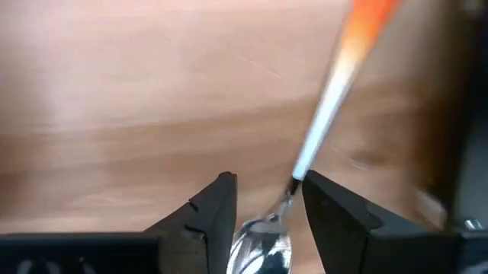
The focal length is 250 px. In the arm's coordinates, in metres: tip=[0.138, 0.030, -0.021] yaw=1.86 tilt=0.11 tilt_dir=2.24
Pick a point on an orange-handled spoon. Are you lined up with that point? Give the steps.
Orange-handled spoon: pixel (314, 137)
Spot straight below the gripper: (272, 179)
Error right in the image: about 0.016 m
Error up in the image: about 0.020 m
Image right, in the arm's axes = (cos(yaw), sin(yaw)) = (cos(1.86), sin(1.86)) = (-0.285, 0.958)
Image up, in the arm's axes = (-sin(yaw), cos(yaw)) = (-0.958, -0.285)
Move = error right * image right + error up * image up = 0.016 * (-0.285, 0.958) + 0.020 * (-0.958, -0.285) = (-0.024, 0.010) m
Goal = tip + move = (0.138, 0.030) + (-0.024, 0.010) = (0.114, 0.040) m
Length of the move = sqrt((-0.024)^2 + 0.010^2) = 0.026 m
Lined up (within 0.02 m)? 0.026 >= 0.02, so no
